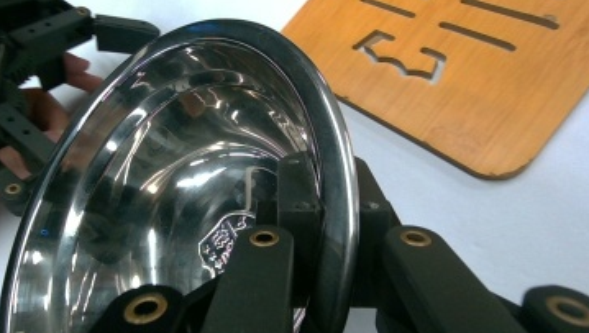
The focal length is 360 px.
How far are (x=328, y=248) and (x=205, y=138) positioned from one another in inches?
4.00

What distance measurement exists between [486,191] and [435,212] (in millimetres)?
20

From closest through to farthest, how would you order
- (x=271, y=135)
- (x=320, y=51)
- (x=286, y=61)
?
1. (x=286, y=61)
2. (x=271, y=135)
3. (x=320, y=51)

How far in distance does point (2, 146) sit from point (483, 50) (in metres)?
0.228

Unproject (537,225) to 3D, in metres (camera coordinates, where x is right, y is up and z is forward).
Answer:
(0.083, -0.020, 0.122)

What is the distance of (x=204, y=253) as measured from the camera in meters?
0.142

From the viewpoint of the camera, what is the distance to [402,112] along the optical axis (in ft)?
0.505

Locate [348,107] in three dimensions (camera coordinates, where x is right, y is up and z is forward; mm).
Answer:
(26, 28, 170)

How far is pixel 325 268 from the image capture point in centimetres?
7.3

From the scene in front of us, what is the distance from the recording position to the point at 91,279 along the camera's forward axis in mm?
151

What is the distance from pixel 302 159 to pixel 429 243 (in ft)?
0.126

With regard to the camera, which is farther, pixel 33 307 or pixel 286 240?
pixel 33 307

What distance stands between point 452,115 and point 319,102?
0.082m

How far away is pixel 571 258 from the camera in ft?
0.378

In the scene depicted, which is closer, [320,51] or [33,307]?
[33,307]

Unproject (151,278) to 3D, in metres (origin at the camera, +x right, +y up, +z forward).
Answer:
(-0.061, -0.048, 0.152)

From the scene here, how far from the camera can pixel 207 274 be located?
0.442 feet

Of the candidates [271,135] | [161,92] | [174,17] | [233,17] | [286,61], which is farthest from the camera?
[174,17]

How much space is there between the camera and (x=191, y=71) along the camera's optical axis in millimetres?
147

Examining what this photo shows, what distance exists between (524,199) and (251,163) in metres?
0.100

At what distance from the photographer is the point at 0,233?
0.249m

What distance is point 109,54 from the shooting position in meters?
0.278
